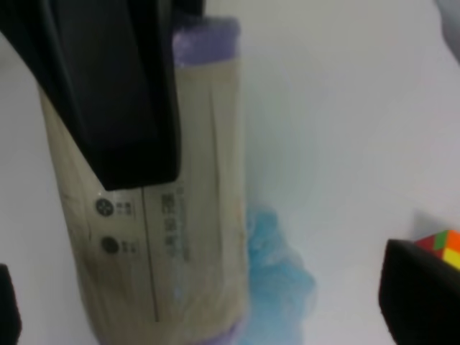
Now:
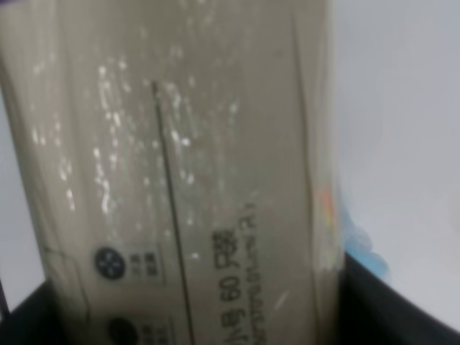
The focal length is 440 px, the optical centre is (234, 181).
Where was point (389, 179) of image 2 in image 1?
[322, 214]
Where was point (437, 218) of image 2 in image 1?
[361, 249]
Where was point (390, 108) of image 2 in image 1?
[324, 155]
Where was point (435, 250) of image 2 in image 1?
[360, 277]
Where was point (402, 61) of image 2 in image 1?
[334, 116]
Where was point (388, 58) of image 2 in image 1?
[323, 113]
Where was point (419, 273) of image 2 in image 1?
[346, 297]
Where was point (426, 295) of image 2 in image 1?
[352, 317]
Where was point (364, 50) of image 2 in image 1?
[302, 105]
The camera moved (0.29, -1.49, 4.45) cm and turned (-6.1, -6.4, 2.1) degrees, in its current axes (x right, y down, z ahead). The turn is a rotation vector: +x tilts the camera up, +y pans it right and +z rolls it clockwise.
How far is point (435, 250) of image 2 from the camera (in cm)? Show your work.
Same point in image 1: (360, 277)
Lens distortion: small
With the camera's turn undone = (360, 277) rotated by (6.1, 6.4, -2.1) degrees = (415, 226)
Shift in y = 226 - 250 = -24 px
Pixels from centre = 226 - 181 = 45 px
Depth = (focal length · move down - pixels from centre · move ahead) / shift = (440 · (-1.49) - 45 · 4.45) / (-24) = (-655.6 - 200.25) / (-24) = -855.85 / (-24) = 35.7 cm
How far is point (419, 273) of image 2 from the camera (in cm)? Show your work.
Same point in image 1: (346, 297)
Lens distortion: small
With the camera's turn undone = (346, 297) rotated by (6.1, 6.4, -2.1) degrees = (400, 246)
Shift in y = 246 - 273 = -27 px
Pixels from centre = 246 - 181 = 65 px
Depth = (focal length · move down - pixels from centre · move ahead) / shift = (440 · (-1.49) - 65 · 4.45) / (-27) = (-655.6 - 289.25) / (-27) = -944.85 / (-27) = 35.0 cm
